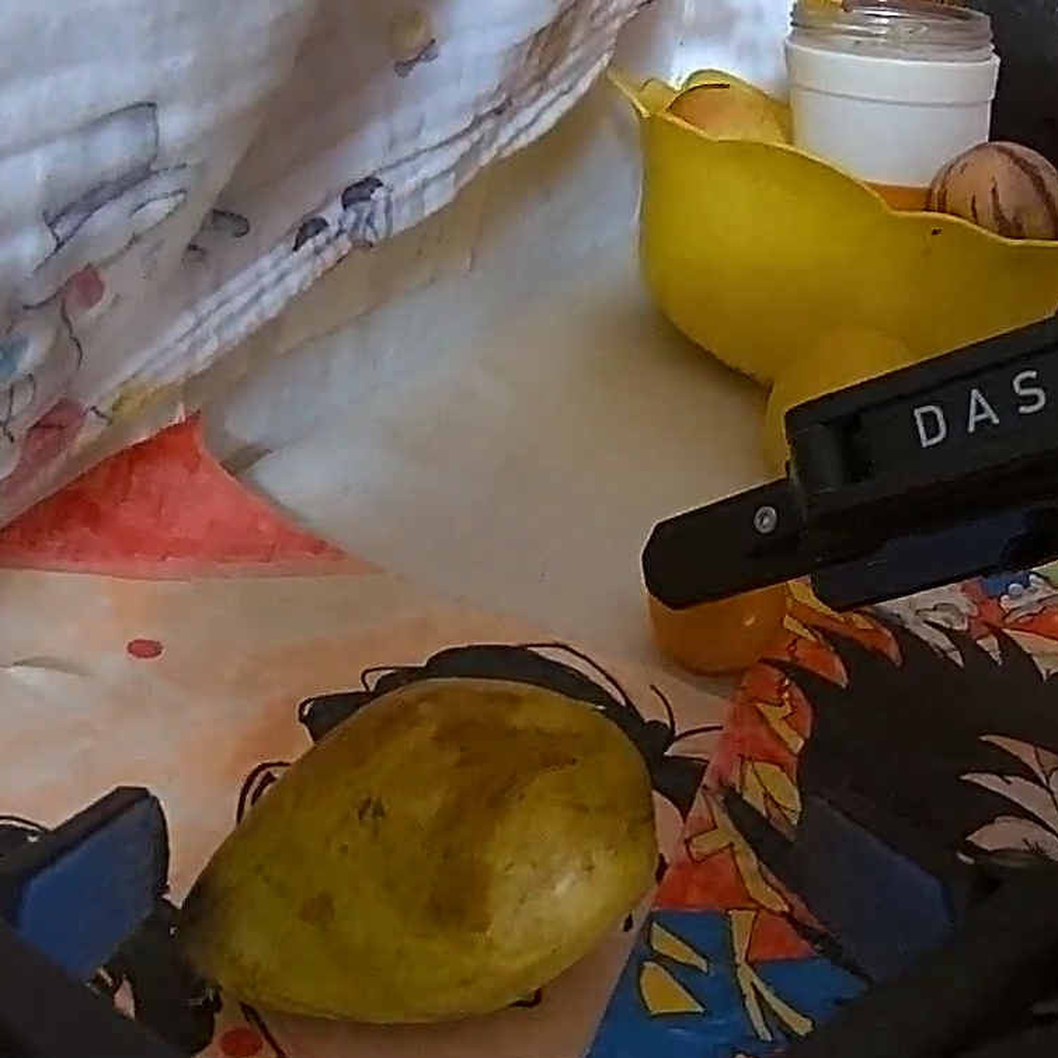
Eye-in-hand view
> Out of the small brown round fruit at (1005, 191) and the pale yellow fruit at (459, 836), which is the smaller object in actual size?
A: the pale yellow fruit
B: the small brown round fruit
B
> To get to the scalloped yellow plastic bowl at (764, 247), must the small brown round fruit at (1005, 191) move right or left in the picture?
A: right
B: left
B
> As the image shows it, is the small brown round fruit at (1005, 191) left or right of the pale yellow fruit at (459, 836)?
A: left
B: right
B
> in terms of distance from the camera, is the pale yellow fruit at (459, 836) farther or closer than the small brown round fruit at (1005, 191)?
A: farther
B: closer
B
